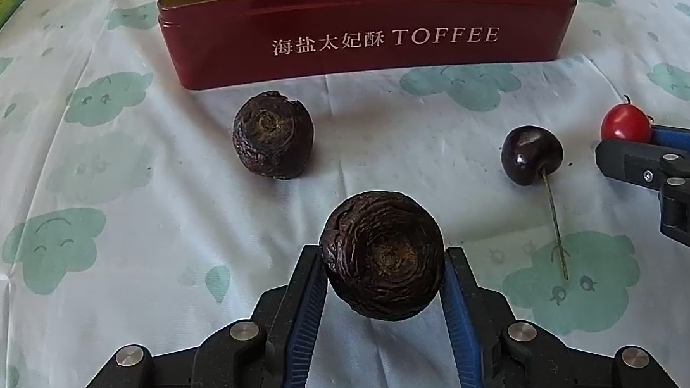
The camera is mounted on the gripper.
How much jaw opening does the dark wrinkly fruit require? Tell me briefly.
Probably around 36 mm.
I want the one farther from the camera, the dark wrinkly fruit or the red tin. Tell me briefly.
Farther: the red tin
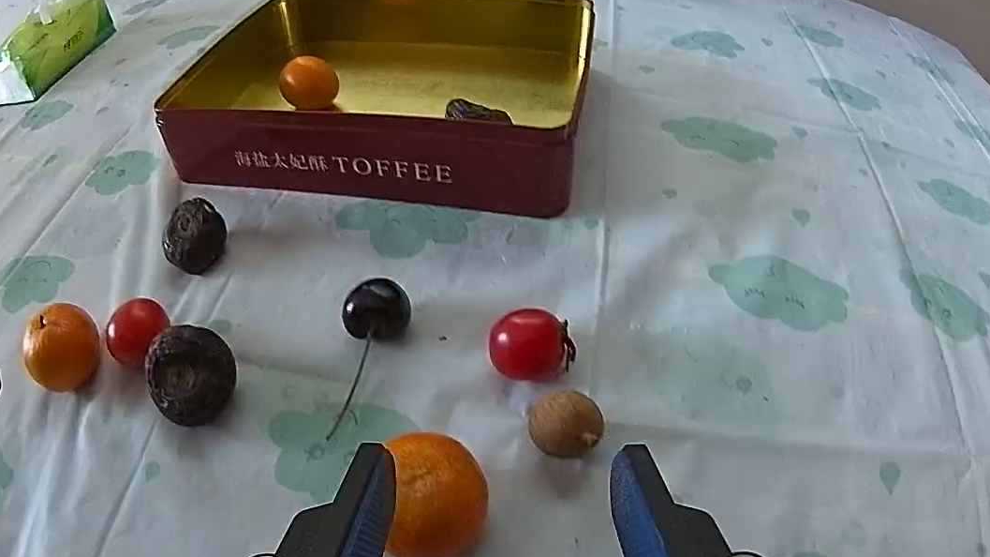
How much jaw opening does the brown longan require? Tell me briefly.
Probably around 26 mm.
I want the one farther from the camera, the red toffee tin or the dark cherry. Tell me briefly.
Farther: the red toffee tin
